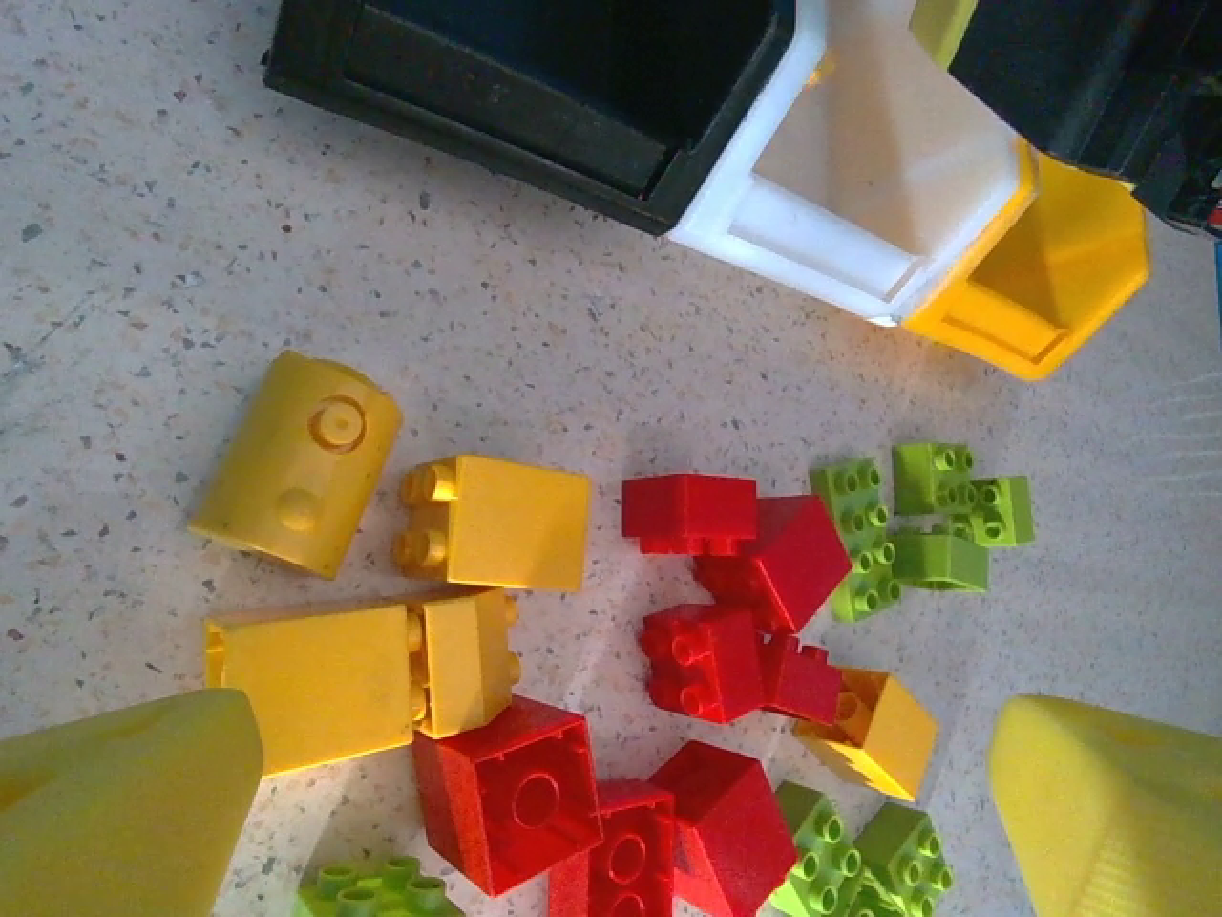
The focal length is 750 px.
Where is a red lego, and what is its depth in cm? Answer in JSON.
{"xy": [506, 788], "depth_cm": 17.2}
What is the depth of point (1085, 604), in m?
0.440
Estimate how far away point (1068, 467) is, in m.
0.444
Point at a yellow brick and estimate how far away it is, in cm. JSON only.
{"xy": [493, 524], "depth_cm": 18.6}
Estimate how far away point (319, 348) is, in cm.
19.6
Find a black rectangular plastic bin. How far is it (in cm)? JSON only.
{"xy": [659, 85], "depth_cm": 23.2}
